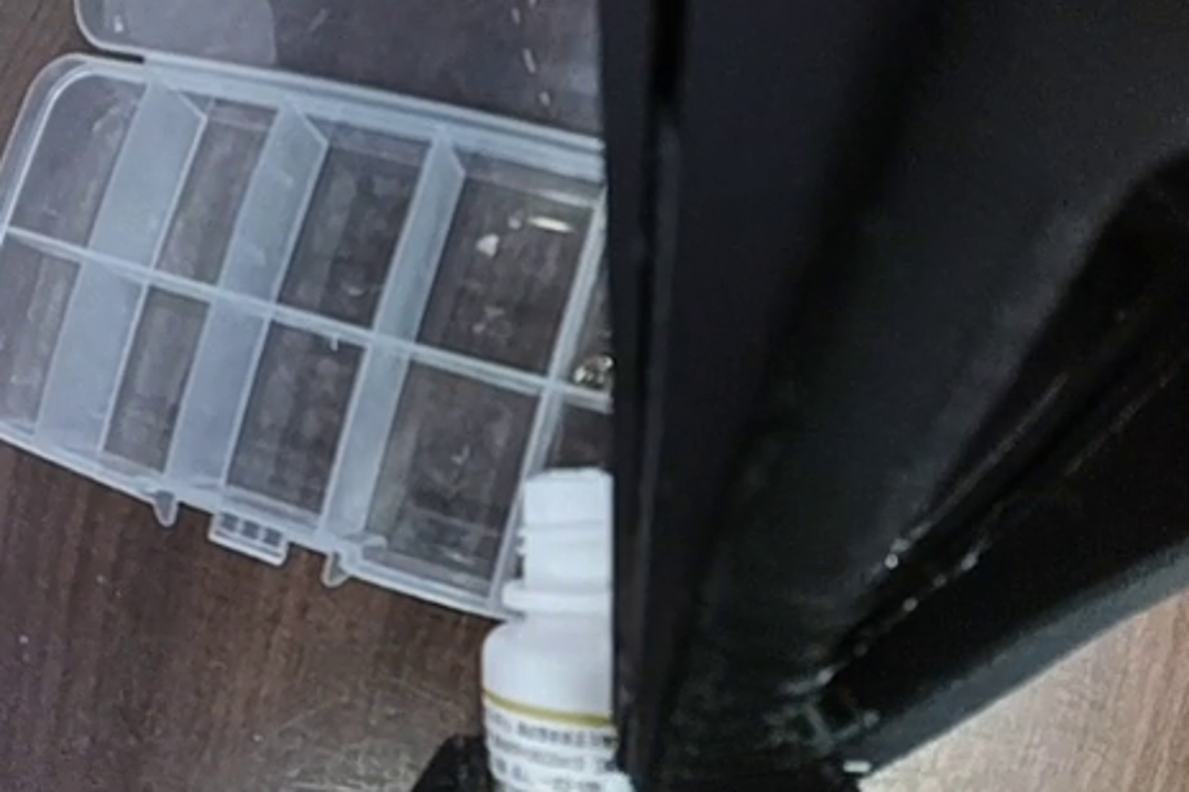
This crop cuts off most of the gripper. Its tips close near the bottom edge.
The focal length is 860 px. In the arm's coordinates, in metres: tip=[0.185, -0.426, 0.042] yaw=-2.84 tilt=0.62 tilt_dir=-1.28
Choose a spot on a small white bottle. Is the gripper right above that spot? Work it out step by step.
Small white bottle: at (553, 724)
Spot straight below the gripper: (635, 783)
Error right in the picture ~ -0.008 m
Error up in the picture ~ 0.013 m
Picture right, in the arm's axes = (cos(yaw), sin(yaw)) = (cos(-2.84), sin(-2.84)) = (-0.955, -0.297)
Picture up, in the arm's axes = (-sin(yaw), cos(yaw)) = (0.297, -0.955)
Move = error right * picture right + error up * picture up = -0.008 * (-0.955, -0.297) + 0.013 * (0.297, -0.955) = (0.012, -0.010) m
Goal = tip + move = (0.185, -0.426) + (0.012, -0.010) = (0.197, -0.436) m
Length of the move = sqrt(0.012**2 + (-0.010)**2) = 0.016 m
Lined up (within 0.02 m)? 0.016 < 0.02, so yes
